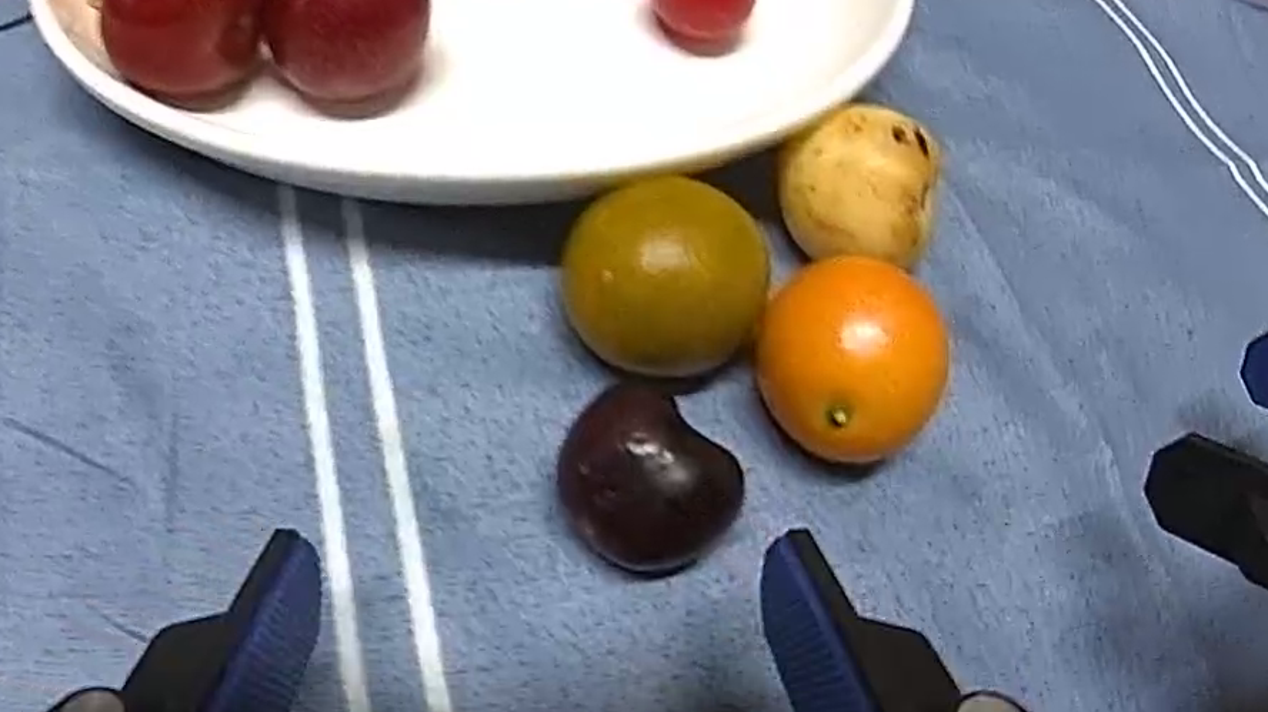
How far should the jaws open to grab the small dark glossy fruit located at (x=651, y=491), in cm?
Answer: 3.1 centimeters.
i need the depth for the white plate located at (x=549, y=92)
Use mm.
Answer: 214 millimeters.
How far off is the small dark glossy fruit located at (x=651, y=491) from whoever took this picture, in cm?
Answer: 13.7 centimeters.
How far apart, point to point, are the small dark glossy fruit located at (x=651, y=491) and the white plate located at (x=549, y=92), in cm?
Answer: 11.5 centimeters.
